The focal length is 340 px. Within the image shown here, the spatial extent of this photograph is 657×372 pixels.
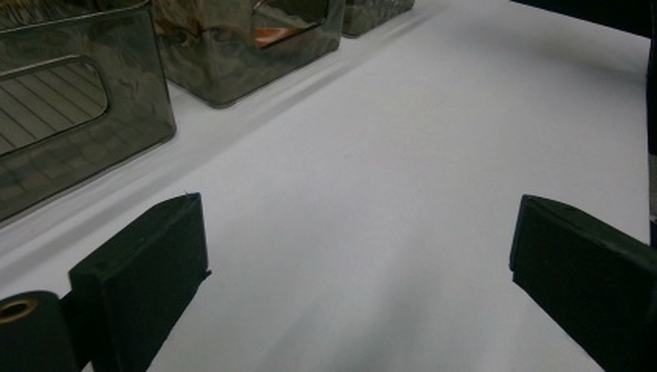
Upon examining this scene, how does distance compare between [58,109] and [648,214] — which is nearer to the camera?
[58,109]

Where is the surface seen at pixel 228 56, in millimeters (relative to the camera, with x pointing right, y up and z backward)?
(-64, 83, -214)

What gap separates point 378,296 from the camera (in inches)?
5.97

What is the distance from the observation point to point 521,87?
310 millimetres

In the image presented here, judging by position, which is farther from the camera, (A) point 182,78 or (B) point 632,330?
(A) point 182,78

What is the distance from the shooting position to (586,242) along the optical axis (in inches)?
2.68

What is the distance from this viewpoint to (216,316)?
13.7 cm

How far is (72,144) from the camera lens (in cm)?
15.9

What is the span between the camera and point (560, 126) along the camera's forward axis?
10.67 inches

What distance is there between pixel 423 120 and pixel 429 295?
0.144 meters

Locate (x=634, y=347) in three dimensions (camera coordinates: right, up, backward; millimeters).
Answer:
(55, -29, -61)

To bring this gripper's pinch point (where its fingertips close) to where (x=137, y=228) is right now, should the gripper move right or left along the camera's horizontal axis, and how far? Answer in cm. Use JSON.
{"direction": "left", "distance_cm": 5.1}

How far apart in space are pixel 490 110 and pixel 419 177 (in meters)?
0.116

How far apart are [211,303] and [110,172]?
0.100m

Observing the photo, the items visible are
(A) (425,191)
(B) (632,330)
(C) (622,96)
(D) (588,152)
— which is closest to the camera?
(B) (632,330)

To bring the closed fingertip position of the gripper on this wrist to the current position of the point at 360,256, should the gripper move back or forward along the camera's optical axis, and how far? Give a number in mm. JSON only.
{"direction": "forward", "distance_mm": 52}

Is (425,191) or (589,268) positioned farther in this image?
(425,191)

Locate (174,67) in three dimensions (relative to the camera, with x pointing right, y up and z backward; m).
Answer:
(-0.107, 0.082, -0.232)

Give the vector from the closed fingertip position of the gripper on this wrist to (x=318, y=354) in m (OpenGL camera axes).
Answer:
(-0.014, -0.059, -0.018)

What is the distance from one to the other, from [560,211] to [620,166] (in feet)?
0.748

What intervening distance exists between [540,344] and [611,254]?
105mm

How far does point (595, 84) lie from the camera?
33.2 cm

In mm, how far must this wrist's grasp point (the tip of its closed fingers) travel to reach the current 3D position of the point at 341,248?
59

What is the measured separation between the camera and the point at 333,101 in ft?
0.849

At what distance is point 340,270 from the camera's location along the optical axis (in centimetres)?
15.9

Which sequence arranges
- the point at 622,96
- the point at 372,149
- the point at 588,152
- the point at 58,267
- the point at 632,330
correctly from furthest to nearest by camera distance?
the point at 622,96 → the point at 588,152 → the point at 372,149 → the point at 58,267 → the point at 632,330

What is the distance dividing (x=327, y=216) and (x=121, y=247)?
0.398 ft
